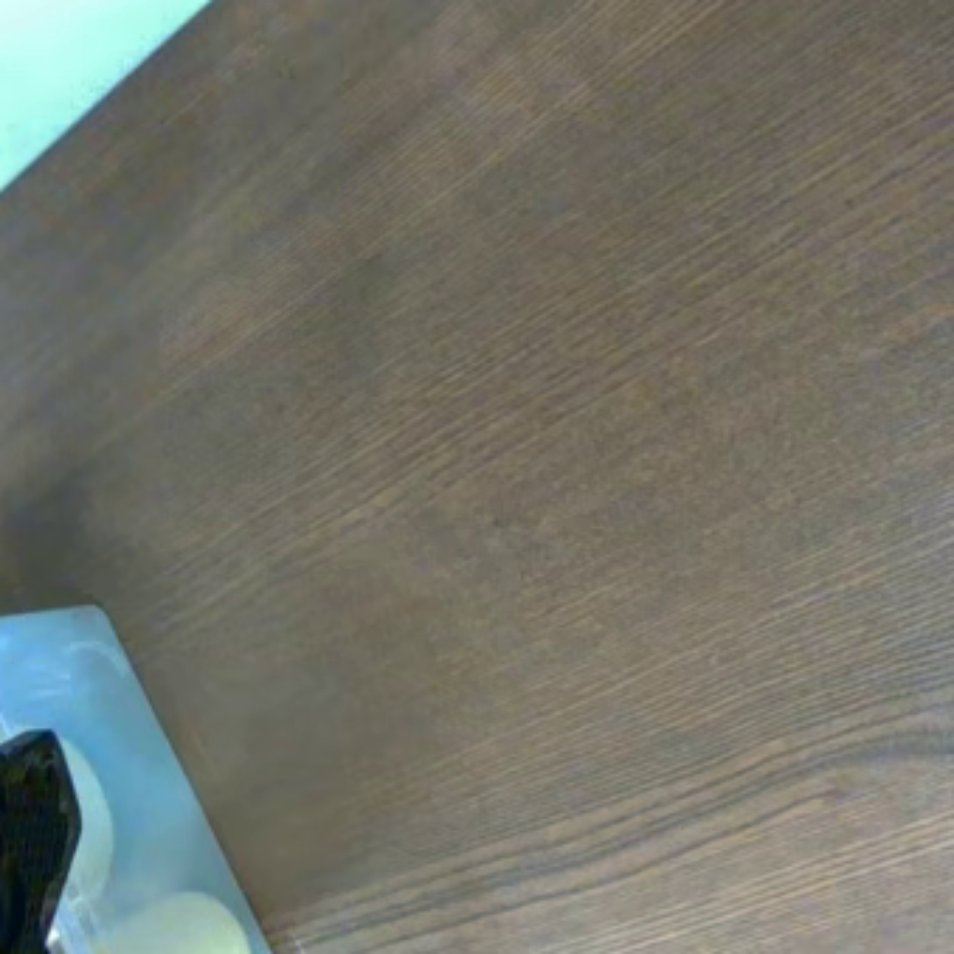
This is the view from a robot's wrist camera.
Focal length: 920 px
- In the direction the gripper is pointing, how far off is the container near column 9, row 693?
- approx. 22.2 cm
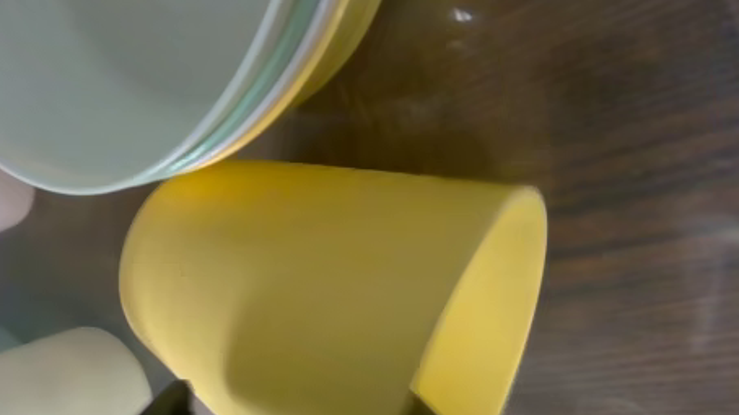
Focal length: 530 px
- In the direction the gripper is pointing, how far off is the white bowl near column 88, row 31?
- approx. 8.4 cm
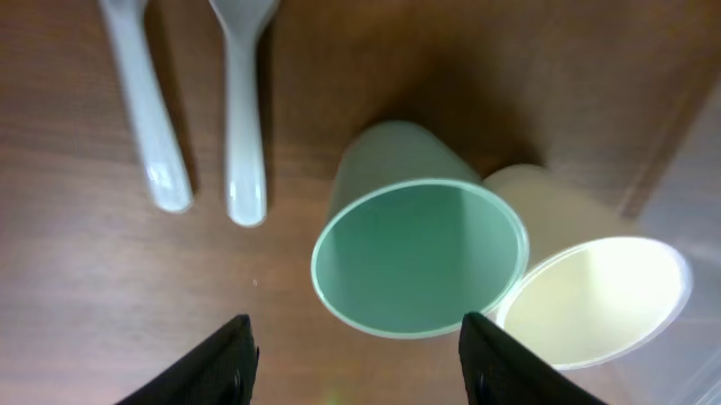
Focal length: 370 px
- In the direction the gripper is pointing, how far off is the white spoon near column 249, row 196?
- approx. 11.5 cm
